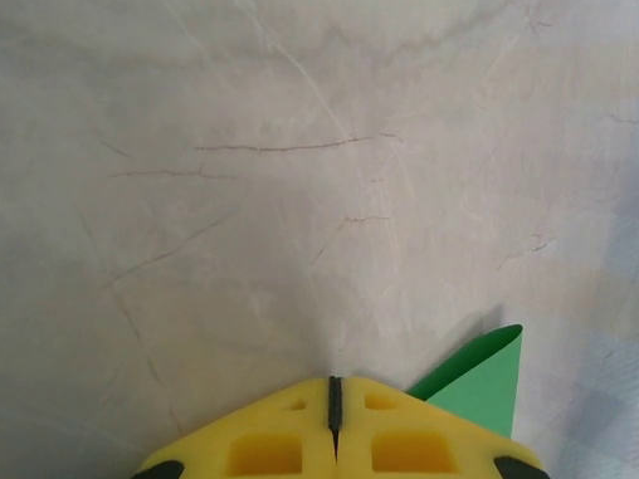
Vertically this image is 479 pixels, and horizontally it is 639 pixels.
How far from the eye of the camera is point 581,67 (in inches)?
5.81

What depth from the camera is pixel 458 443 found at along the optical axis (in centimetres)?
6.8

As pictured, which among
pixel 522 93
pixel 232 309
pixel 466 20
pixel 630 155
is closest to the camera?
pixel 232 309

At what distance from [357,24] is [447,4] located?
0.027m

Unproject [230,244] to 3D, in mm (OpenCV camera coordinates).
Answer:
(-13, 1, 73)

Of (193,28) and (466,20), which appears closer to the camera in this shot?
(193,28)

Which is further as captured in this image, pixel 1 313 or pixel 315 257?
pixel 315 257

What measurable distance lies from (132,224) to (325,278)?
37mm

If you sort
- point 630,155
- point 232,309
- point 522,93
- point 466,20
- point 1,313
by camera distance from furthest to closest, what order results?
1. point 630,155
2. point 522,93
3. point 466,20
4. point 232,309
5. point 1,313

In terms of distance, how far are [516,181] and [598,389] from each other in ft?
0.518

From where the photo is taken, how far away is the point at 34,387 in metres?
0.058

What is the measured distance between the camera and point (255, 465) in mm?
75

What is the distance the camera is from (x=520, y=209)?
13.7 centimetres

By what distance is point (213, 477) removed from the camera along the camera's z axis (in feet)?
0.204

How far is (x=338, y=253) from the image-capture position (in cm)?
9.0

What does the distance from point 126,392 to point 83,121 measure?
0.035 meters

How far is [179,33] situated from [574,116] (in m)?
0.133

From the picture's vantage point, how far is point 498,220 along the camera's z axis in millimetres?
129

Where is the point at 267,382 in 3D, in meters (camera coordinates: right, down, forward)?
(-0.009, 0.024, 0.084)

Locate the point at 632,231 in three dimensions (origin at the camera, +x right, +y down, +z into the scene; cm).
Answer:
(14.5, -0.3, 22.4)

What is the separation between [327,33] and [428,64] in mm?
28

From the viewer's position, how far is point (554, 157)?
5.76 inches
